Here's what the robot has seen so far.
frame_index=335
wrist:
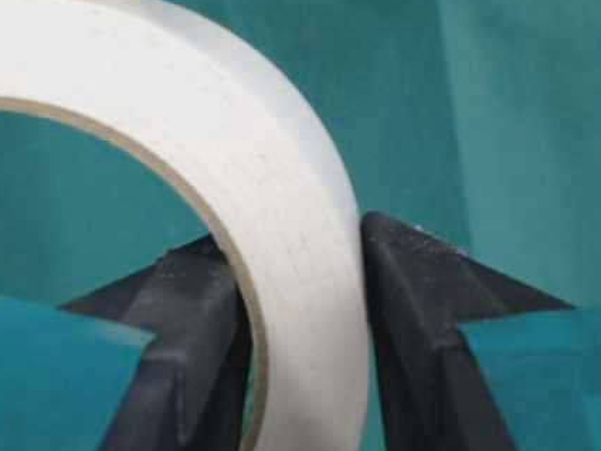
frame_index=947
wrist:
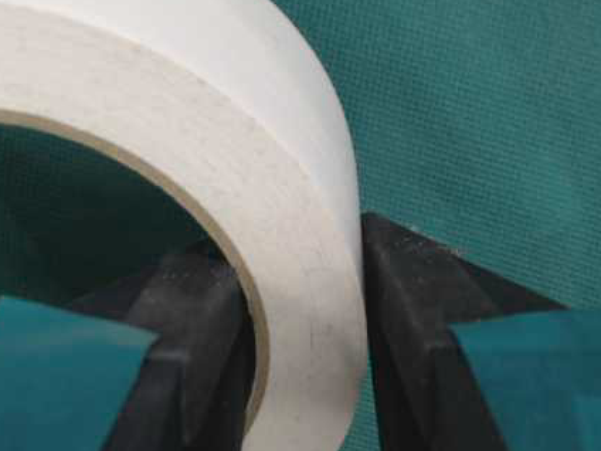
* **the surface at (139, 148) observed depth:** 11.0 centimetres.
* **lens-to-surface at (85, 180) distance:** 18.0 centimetres.
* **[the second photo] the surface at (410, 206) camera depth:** 19.1 centimetres.
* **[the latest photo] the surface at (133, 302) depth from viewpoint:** 10.4 centimetres.
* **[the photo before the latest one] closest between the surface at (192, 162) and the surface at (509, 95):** The surface at (192, 162).
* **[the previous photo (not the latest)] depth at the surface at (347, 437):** 13.5 centimetres.
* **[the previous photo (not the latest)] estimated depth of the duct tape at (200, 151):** 11.9 centimetres.
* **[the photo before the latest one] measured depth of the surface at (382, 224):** 13.9 centimetres.
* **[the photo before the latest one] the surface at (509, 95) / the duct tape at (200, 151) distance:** 18.4 centimetres.
